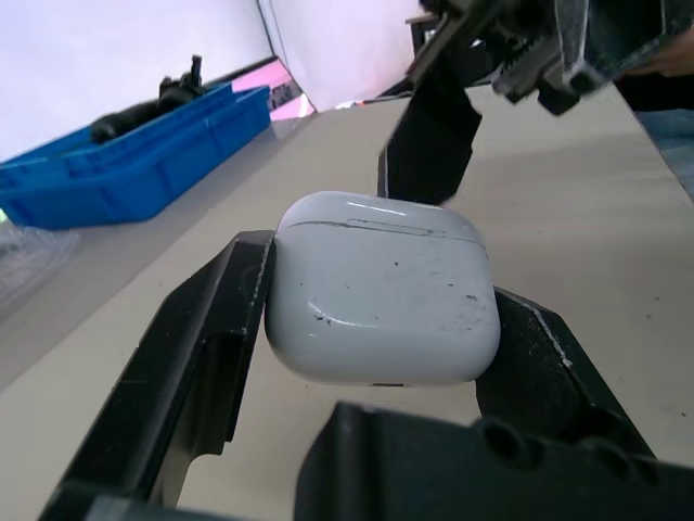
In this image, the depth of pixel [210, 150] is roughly 21.6 inches.
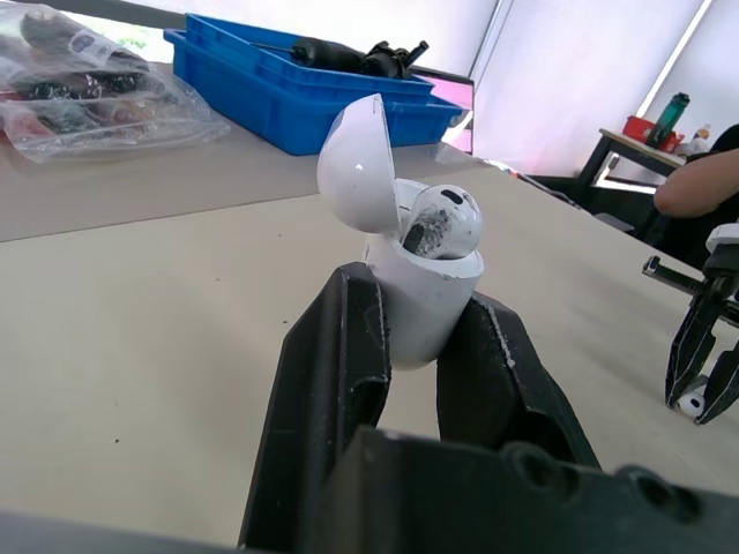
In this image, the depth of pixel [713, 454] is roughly 10.6 inches.
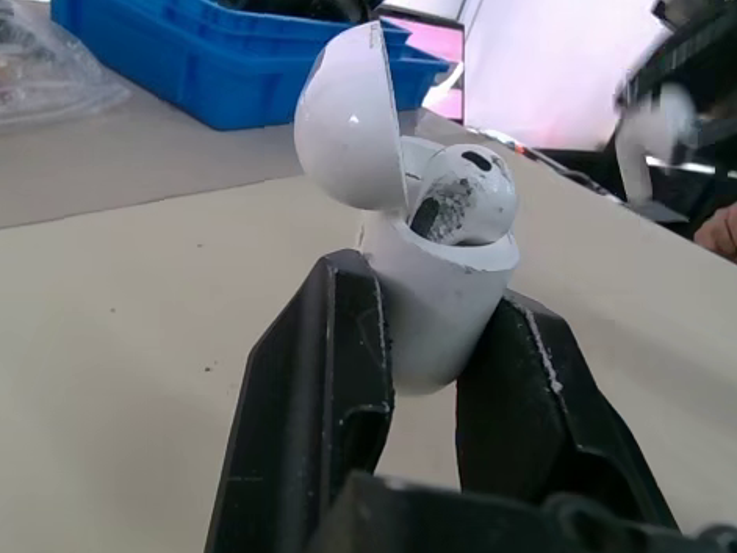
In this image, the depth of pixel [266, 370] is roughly 2.7 inches.
